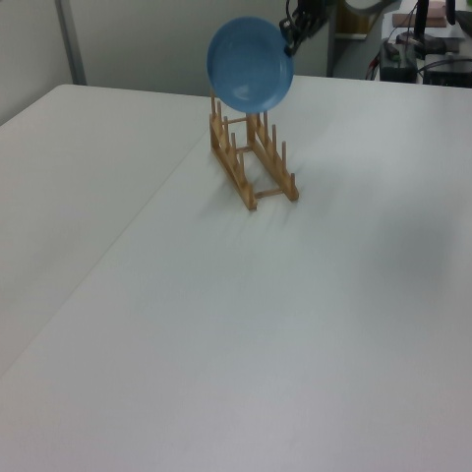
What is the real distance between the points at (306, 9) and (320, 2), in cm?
3.2
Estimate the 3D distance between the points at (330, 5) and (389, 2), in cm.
19.7
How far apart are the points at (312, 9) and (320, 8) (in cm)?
1.5
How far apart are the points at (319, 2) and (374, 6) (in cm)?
17.8
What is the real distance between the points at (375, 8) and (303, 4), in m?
0.205
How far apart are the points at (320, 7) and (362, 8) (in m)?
0.170
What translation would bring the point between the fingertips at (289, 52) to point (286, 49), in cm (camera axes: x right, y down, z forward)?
-0.8, -0.1, -1.7
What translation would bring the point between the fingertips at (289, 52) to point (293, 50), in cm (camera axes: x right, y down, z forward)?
0.6, 0.2, -2.0
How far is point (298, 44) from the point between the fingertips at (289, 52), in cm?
3.2
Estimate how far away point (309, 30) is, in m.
1.238
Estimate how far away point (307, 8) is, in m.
1.164
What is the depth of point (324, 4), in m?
1.148
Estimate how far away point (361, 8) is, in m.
1.002
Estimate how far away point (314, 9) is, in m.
1.160
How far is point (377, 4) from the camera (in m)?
0.989
